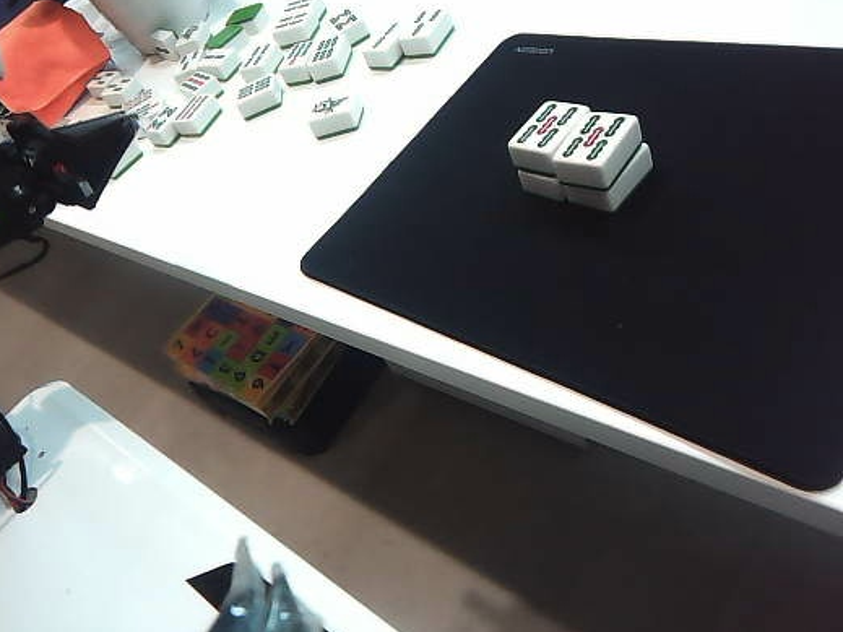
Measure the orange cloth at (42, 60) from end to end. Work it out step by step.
True span ~ 15.8 cm
Endpoints: (1, 102), (84, 19)
Span in the image = sqrt((84 - 1)**2 + (102 - 19)**2) = 117 px
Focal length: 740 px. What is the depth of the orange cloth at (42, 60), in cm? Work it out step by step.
Depth = focal length * true span / span in the image = 740 * 15.8 / 117 = 99.9 cm
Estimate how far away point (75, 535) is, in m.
0.485
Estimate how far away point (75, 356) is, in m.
1.992
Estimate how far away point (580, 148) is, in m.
0.433
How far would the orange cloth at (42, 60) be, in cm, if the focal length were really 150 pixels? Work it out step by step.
Depth = focal length * true span / span in the image = 150 * 15.8 / 117 = 20.3 cm
